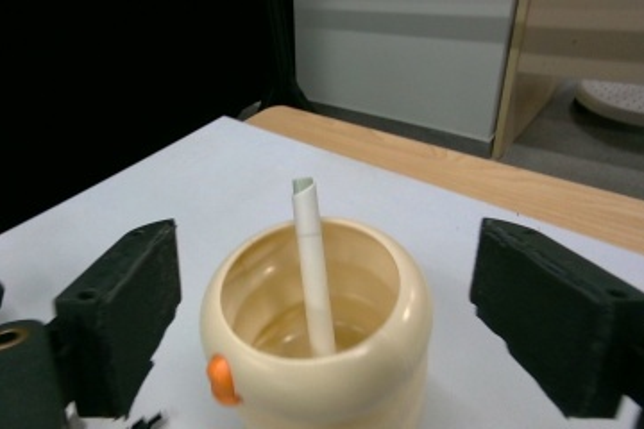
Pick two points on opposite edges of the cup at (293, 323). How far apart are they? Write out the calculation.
True span ≈ 9.5 cm
Edges: (201, 323), (432, 323)
Span in the image = 432 - 201 = 231 px
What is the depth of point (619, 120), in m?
1.456
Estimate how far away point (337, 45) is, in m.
1.607
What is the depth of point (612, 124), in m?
1.545
